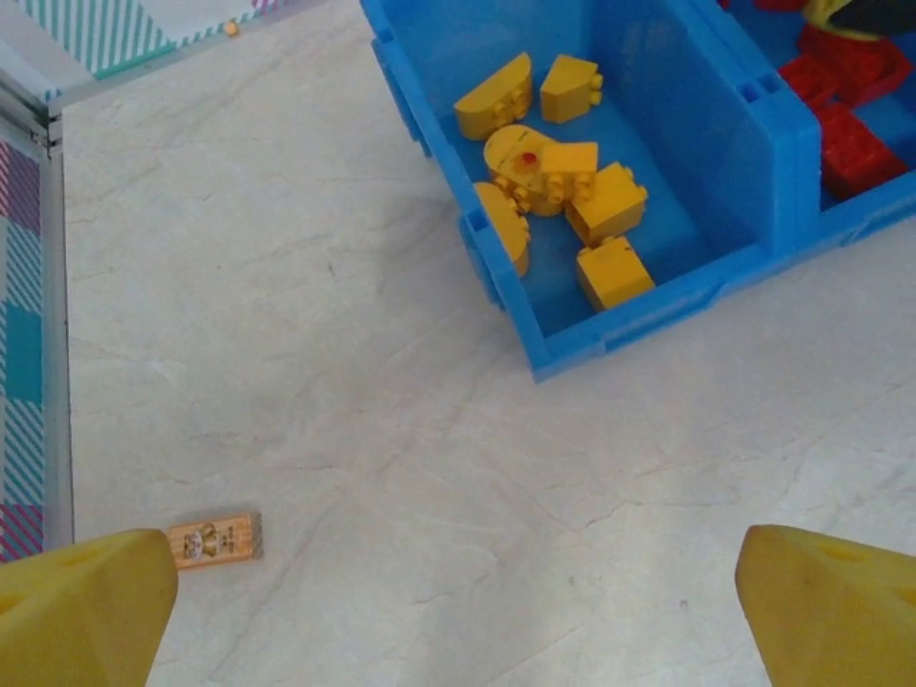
Prompt: In a y-up frame laid over the photo, is the y component of the offset vector from the yellow brick at (611,272) toward the yellow lego at (501,100) positive or negative? Return JSON.
Response: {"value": "positive"}

Prompt: Starting a slow downward pan at the top of the picture, which would a viewer see before the other: the yellow brick at (611,272) or the yellow lego at (501,100)? Return JSON.
Response: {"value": "the yellow lego"}

Prompt: To slide the blue bin at (710,129) toward the centre of the photo, which side of it should I push, left or right? Return JSON.
Response: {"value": "right"}

